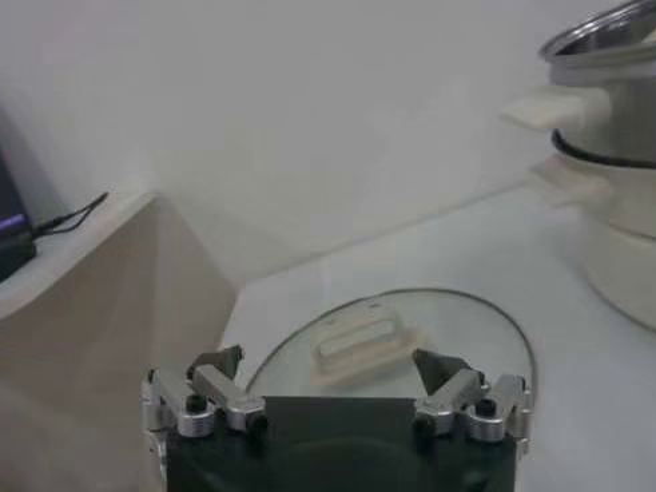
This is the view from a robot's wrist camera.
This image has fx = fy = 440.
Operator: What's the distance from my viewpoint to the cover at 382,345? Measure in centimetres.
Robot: 39.1 centimetres.
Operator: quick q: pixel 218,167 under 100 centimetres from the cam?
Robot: Yep.
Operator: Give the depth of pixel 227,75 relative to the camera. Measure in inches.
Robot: 23.7 inches.
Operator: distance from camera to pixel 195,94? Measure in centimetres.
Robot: 61.1 centimetres.
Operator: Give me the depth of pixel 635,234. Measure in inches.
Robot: 12.5 inches.
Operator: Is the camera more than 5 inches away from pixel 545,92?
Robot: Yep.
